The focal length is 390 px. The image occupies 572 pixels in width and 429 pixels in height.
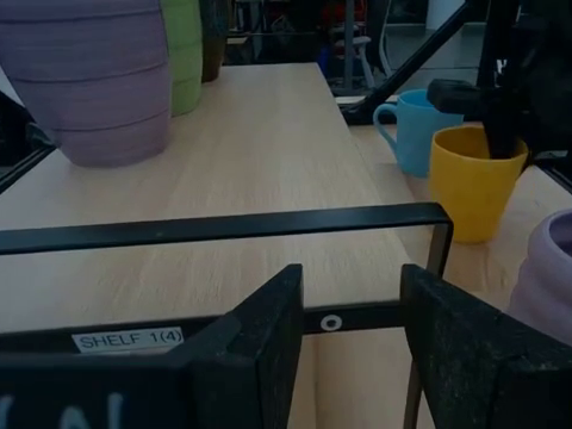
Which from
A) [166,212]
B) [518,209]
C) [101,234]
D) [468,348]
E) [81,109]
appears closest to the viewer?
[468,348]

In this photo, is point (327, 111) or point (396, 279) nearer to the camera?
point (396, 279)

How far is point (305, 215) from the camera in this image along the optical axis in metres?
0.117

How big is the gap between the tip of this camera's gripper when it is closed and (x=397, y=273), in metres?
0.035

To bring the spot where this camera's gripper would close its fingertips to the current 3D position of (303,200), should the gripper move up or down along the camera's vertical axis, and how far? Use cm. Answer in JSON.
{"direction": "up", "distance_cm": 2.7}

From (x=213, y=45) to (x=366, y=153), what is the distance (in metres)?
0.296

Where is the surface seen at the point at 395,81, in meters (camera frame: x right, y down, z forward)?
(0.190, -0.231, 0.657)

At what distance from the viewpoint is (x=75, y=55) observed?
0.626 ft

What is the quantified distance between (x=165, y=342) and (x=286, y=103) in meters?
0.241

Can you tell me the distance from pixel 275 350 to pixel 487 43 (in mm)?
727

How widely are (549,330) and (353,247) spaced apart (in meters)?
0.156

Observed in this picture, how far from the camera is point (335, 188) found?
0.621 feet

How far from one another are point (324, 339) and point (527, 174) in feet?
1.306

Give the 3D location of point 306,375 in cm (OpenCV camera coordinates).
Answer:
(1.5, 11.3, 26.7)

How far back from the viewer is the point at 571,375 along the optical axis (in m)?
0.042

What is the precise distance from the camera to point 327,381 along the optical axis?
0.261m

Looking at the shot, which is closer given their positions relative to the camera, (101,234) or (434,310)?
(434,310)

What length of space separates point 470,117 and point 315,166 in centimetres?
20.3

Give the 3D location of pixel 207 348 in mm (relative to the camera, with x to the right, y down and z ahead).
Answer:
(-12, 21, 62)

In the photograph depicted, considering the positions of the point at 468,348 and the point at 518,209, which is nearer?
the point at 468,348

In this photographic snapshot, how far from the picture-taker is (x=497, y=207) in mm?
353

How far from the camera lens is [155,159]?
9.42 inches

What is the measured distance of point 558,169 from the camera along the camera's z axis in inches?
20.07

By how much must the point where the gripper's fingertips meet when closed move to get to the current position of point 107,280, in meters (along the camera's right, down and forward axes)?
(-0.084, 0.004, 0.036)

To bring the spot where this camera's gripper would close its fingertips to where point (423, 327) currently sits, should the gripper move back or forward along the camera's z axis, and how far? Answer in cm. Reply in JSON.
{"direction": "back", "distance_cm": 2.2}

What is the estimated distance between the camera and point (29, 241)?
0.382 ft

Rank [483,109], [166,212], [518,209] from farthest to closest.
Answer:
[518,209] > [483,109] > [166,212]
